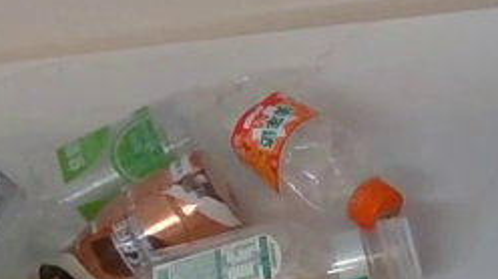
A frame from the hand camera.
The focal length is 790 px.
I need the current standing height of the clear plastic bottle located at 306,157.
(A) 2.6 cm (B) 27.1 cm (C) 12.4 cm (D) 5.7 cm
D
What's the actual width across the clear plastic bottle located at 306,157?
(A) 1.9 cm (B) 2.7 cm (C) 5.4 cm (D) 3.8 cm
C
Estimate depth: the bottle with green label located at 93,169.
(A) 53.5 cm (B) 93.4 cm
A
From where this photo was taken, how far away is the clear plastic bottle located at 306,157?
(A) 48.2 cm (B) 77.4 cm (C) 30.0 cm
A
